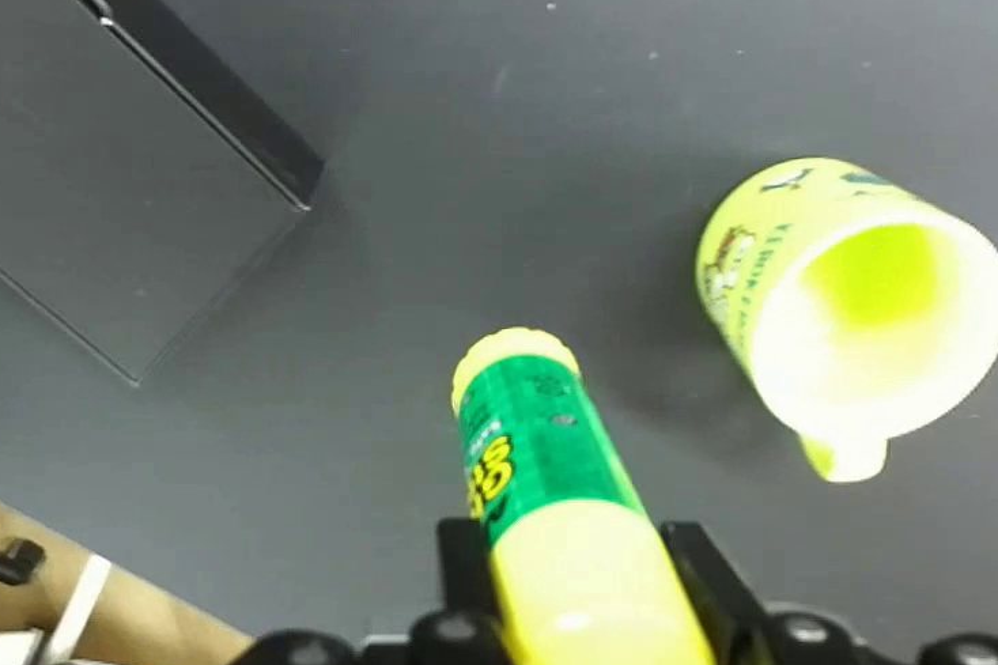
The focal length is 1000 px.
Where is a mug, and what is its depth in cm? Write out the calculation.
Location: (849, 280)
Endpoints: (751, 178), (949, 410)
Size in pixels = √((949 − 751)² + (410 − 178)²) = 305 px
Real size ≈ 12.0 cm
Depth = focal length × real size / size in pixels = 1000 × 12.0 / 305 = 39.3 cm
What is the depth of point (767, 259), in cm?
36.2
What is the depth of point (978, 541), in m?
0.510
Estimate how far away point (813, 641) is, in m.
0.125
